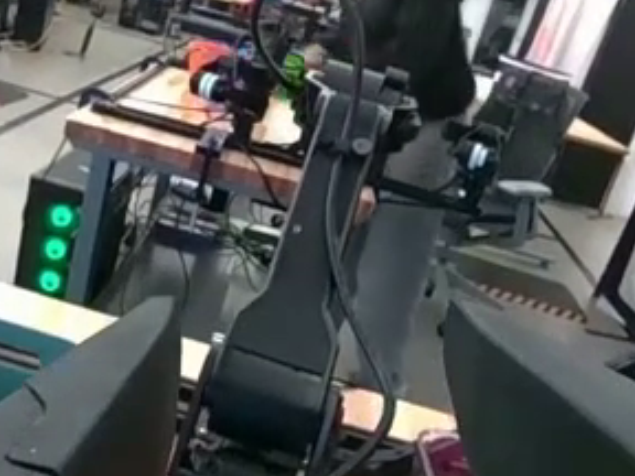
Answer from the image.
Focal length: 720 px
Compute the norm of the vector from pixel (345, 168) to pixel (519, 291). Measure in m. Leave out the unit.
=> 3.69
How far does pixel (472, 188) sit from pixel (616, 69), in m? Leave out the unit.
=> 3.38
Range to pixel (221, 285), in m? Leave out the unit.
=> 2.76
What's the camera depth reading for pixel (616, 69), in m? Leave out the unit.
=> 4.73
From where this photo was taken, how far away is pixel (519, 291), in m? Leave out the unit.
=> 3.98
